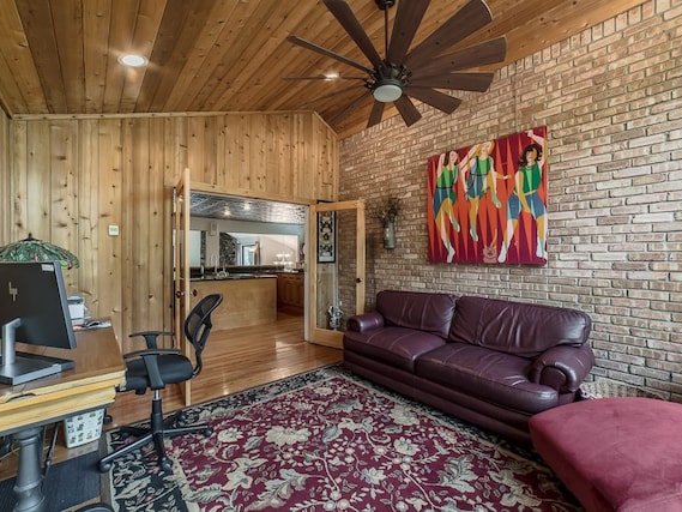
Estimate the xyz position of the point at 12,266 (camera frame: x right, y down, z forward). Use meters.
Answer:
(-1.30, 0.04, 1.34)

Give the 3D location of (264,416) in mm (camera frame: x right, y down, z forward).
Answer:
(-605, 1273, 2656)

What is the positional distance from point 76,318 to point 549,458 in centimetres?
331

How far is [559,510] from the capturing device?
1681mm

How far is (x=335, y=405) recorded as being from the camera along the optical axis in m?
2.85

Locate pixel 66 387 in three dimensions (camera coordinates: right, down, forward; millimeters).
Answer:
(-1020, 490, 1256)

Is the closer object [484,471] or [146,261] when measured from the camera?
[484,471]

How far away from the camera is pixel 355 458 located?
2.11 meters

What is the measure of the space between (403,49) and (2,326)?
229 cm

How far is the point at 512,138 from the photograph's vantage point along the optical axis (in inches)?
125

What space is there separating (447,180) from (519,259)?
1145 millimetres

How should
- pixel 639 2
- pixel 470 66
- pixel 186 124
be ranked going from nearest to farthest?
pixel 470 66
pixel 639 2
pixel 186 124

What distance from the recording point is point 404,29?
1.72m

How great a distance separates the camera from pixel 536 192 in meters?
3.01

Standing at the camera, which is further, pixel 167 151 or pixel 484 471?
pixel 167 151

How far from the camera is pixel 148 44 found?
7.59 ft

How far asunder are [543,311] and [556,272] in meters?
0.39

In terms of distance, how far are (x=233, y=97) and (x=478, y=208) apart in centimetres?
296

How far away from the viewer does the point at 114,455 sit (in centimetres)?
206

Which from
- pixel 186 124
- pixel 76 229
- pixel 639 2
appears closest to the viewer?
pixel 639 2

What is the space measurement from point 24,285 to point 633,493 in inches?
97.8

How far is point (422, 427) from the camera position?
8.18 ft

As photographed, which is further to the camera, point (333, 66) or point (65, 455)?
point (333, 66)
